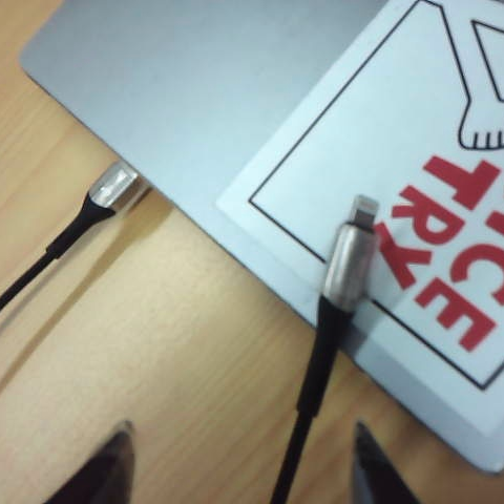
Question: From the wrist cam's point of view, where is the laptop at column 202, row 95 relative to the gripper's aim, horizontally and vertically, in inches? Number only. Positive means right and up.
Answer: (-0.7, 1.9)

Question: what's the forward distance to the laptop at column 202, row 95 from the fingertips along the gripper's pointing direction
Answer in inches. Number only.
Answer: 3.8

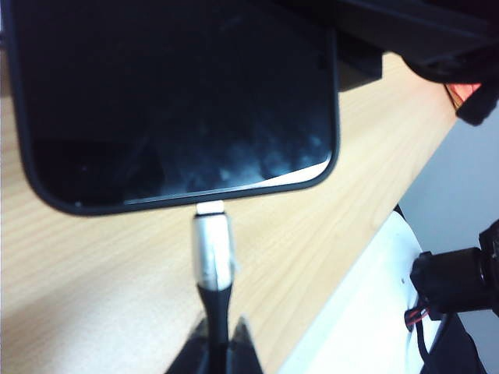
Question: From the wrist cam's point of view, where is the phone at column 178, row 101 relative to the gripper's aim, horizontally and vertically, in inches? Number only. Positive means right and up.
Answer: (-0.3, 2.3)

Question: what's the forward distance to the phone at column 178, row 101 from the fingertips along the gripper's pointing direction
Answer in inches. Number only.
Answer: 0.6

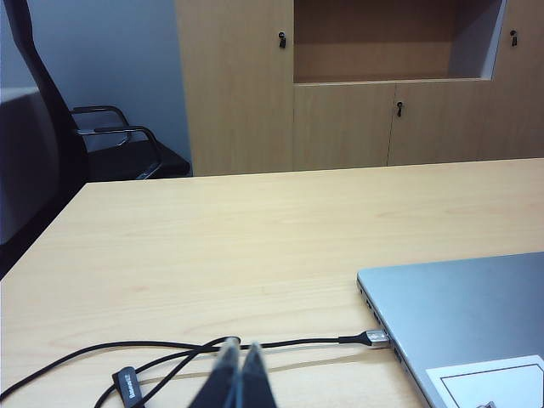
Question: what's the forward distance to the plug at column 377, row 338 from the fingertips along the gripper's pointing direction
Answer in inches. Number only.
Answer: 6.4

